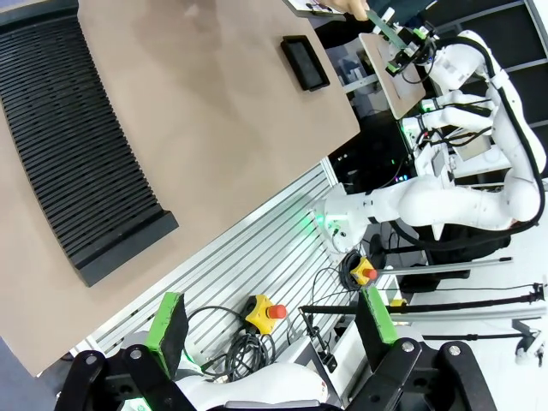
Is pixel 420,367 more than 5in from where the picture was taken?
No.
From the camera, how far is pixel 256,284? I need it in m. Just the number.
0.84
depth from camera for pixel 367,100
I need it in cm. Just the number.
290
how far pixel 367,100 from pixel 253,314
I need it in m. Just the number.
2.74
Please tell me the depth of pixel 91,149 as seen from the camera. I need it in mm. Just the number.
423
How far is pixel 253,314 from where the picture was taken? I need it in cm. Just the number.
75
